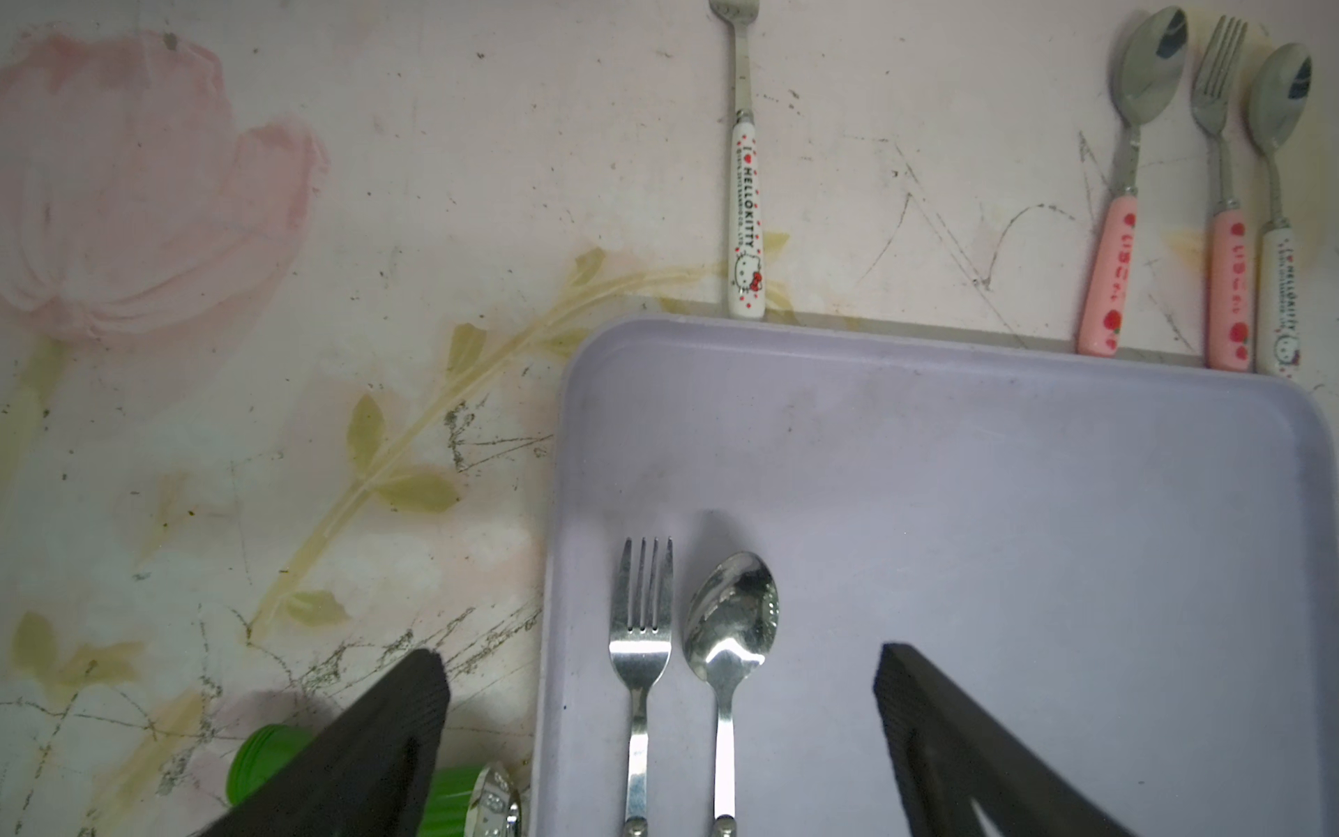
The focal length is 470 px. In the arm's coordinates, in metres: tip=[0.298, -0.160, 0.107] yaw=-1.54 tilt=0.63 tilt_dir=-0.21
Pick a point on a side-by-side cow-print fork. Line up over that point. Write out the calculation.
Side-by-side cow-print fork: pixel (643, 639)
Going straight down, the gripper lands at: (623, 584)
Offset right in the image ≈ 0.007 m
Offset up in the image ≈ -0.019 m
Image right, in the arm's axes = (cos(yaw), sin(yaw)) = (cos(-1.54), sin(-1.54)) = (0.031, -1.000)
Image up, in the arm's axes = (-sin(yaw), cos(yaw)) = (1.000, 0.031)
Move = offset right × image right + offset up × image up = 0.007 × (0.031, -1.000) + (-0.019) × (1.000, 0.031) = (-0.019, -0.008) m
Goal = tip + move = (0.298, -0.160) + (-0.019, -0.008) = (0.279, -0.168) m
Length of the move = √((-0.019)² + (-0.008)²) = 0.021 m
Lined up before moving (within 0.02 m)? 0.021 ≥ 0.02, so no
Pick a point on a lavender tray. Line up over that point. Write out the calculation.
Lavender tray: pixel (1013, 543)
Going straight down, the gripper lands at: (623, 584)
Offset right in the image ≈ 0.177 m
Offset up in the image ≈ 0.010 m
Image right, in the arm's axes = (cos(yaw), sin(yaw)) = (cos(-1.54), sin(-1.54)) = (0.031, -1.000)
Image up, in the arm's axes = (-sin(yaw), cos(yaw)) = (1.000, 0.031)
Move = offset right × image right + offset up × image up = 0.177 × (0.031, -1.000) + 0.010 × (1.000, 0.031) = (0.015, -0.177) m
Goal = tip + move = (0.298, -0.160) + (0.015, -0.177) = (0.313, -0.337) m
Length of the move = √(0.015² + (-0.177)²) = 0.178 m
Lined up before moving (within 0.02 m)? 0.178 ≥ 0.02, so no
